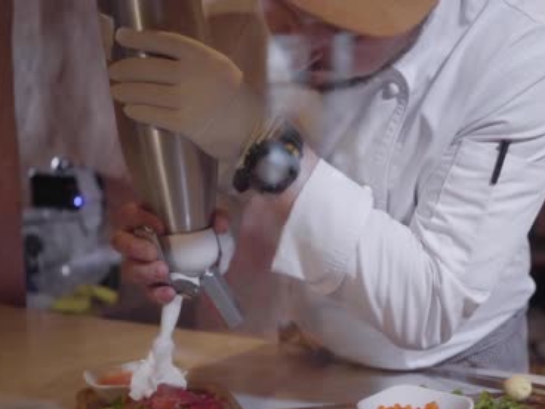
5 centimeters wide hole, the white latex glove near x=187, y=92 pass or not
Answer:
No.
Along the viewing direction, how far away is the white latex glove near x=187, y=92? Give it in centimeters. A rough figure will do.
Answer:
120
